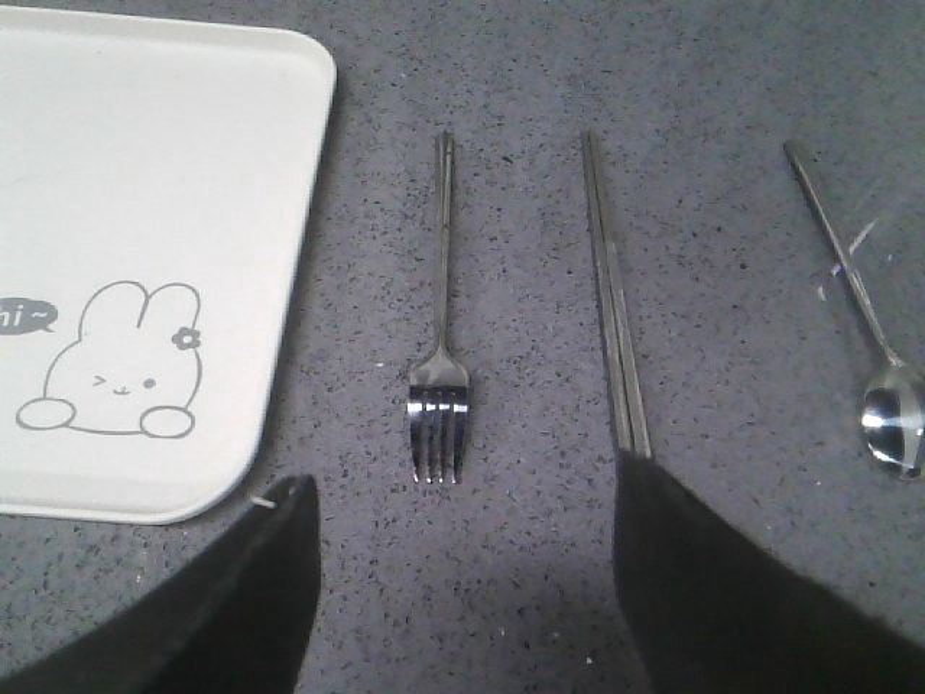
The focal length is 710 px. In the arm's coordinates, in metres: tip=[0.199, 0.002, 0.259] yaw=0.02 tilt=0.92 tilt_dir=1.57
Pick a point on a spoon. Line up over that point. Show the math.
Spoon: pixel (893, 396)
Going straight down, the gripper lands at: (469, 662)
Error right in the picture: about 0.176 m
Error up in the picture: about 0.097 m
Picture right, in the arm's axes = (cos(yaw), sin(yaw)) = (cos(0.02), sin(0.02)) = (1.000, 0.020)
Picture up, in the arm's axes = (-sin(yaw), cos(yaw)) = (-0.020, 1.000)
Move = error right * picture right + error up * picture up = 0.176 * (1.000, 0.020) + 0.097 * (-0.020, 1.000) = (0.174, 0.101) m
New position = tip + move = (0.199, 0.002) + (0.174, 0.101) = (0.373, 0.103) m
Distance to move = sqrt(0.174^2 + 0.101^2) = 0.201 m
Lined up already (within 0.02 m)? 0.201 >= 0.02, so no
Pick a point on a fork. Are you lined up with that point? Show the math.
Fork: pixel (438, 398)
Going straight down, the gripper lands at: (469, 662)
Error right in the picture: about -0.010 m
Error up in the picture: about 0.095 m
Picture right, in the arm's axes = (cos(yaw), sin(yaw)) = (cos(0.02), sin(0.02)) = (1.000, 0.020)
Picture up, in the arm's axes = (-sin(yaw), cos(yaw)) = (-0.020, 1.000)
Move = error right * picture right + error up * picture up = -0.010 * (1.000, 0.020) + 0.095 * (-0.020, 1.000) = (-0.012, 0.095) m
New position = tip + move = (0.199, 0.002) + (-0.012, 0.095) = (0.187, 0.097) m
Distance to move = sqrt((-0.012)^2 + 0.095^2) = 0.096 m
Lined up (within 0.02 m)? 0.096 >= 0.02, so no
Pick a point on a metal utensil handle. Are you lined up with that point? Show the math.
Metal utensil handle: pixel (798, 155)
Going straight down, the gripper lands at: (469, 662)
Error right in the picture: about 0.177 m
Error up in the picture: about 0.239 m
Picture right, in the arm's axes = (cos(yaw), sin(yaw)) = (cos(0.02), sin(0.02)) = (1.000, 0.020)
Picture up, in the arm's axes = (-sin(yaw), cos(yaw)) = (-0.020, 1.000)
Move = error right * picture right + error up * picture up = 0.177 * (1.000, 0.020) + 0.239 * (-0.020, 1.000) = (0.172, 0.243) m
New position = tip + move = (0.199, 0.002) + (0.172, 0.243) = (0.371, 0.245) m
Distance to move = sqrt(0.172^2 + 0.243^2) = 0.298 m
Lined up (within 0.02 m)? 0.298 >= 0.02, so no
